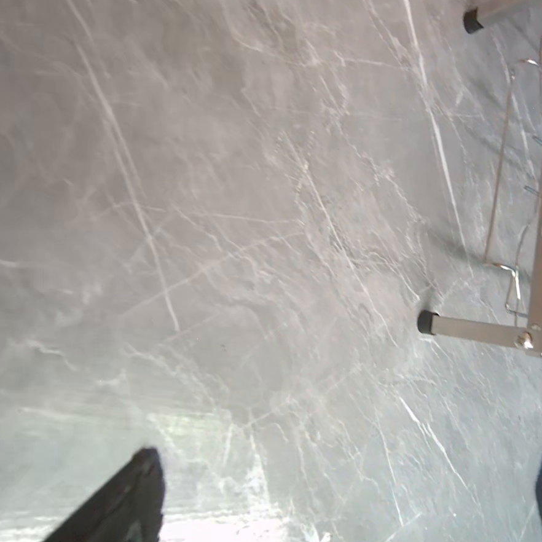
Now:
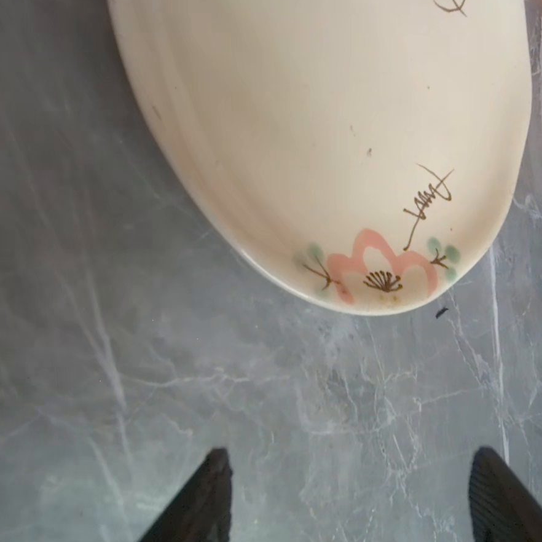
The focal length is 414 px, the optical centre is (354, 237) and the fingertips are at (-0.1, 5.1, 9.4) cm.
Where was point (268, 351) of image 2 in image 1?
out of view
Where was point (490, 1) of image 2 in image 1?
out of view
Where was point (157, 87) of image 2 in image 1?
out of view
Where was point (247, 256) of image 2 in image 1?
out of view
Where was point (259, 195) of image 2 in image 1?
out of view
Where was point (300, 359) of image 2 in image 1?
out of view
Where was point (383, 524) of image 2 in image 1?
[325, 147]
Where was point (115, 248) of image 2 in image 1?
out of view
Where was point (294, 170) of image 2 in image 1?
out of view
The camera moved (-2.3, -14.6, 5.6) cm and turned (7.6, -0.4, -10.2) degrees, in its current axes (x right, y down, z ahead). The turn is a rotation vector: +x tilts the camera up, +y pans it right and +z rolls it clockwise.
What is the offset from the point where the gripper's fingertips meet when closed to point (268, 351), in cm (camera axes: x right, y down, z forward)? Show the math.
Match in image 1: out of view, so can't triangulate
Estimated depth: about 15.3 cm
Right of the camera: about -3.2 cm
Down from the camera: about 4.0 cm
From the fingertips = (right, down, depth) - fingertips = (-3.2, 4.0, 15.3) - (-0.1, 5.1, 9.4) = (-3.1, -1.1, 5.9) cm
Between the fingers? no
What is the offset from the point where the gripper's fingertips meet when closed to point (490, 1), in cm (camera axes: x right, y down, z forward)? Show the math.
Match in image 1: out of view, so can't triangulate
Estimated depth: about 21.2 cm
Right of the camera: about 7.0 cm
Down from the camera: about -11.3 cm
From the fingertips = (right, down, depth) - fingertips = (7.0, -11.3, 21.2) - (-0.1, 5.1, 9.4) = (7.1, -16.4, 11.8) cm
Between the fingers? no
